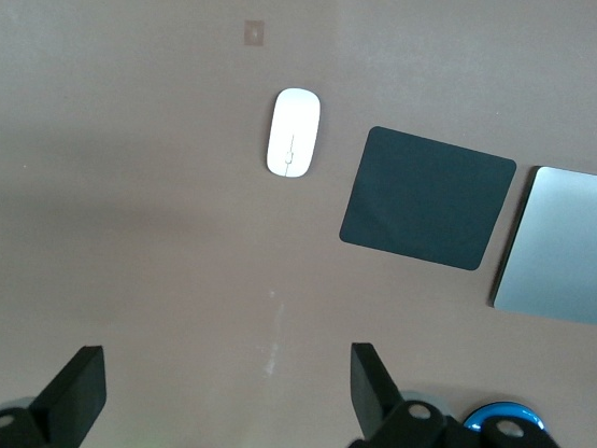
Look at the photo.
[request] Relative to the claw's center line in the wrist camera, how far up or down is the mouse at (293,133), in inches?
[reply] up 4.2
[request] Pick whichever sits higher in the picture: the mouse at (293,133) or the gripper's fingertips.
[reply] the mouse at (293,133)
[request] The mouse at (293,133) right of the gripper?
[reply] yes
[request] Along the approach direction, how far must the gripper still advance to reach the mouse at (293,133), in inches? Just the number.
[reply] 15.0
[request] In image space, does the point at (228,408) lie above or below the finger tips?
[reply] below
